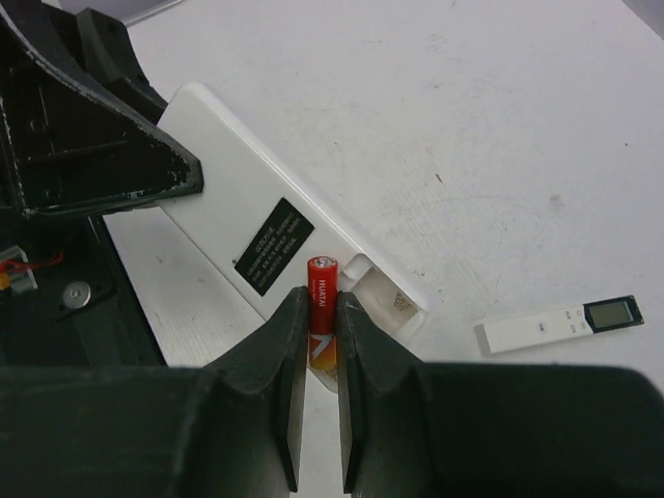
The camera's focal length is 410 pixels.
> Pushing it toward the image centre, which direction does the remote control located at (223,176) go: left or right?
Right.
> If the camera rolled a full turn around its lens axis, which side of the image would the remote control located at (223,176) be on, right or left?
Left.
